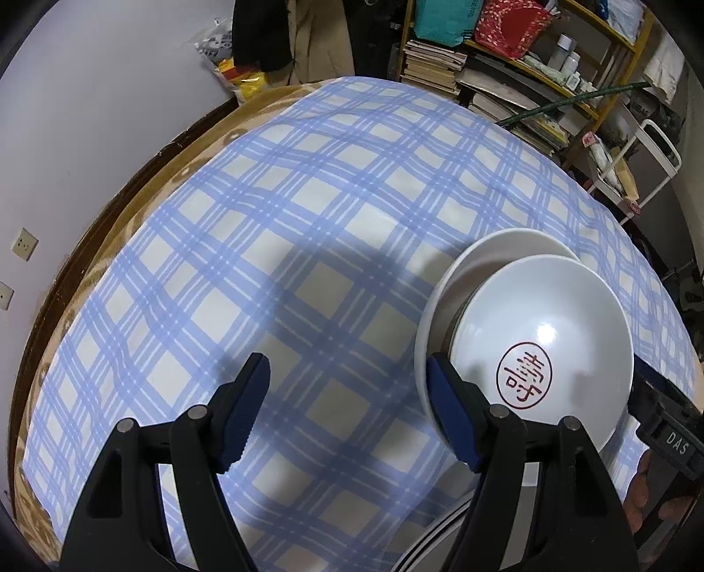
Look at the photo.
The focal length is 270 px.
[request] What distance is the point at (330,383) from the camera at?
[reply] 154 mm
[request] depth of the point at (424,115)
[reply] 266 mm
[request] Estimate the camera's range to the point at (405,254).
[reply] 187 mm
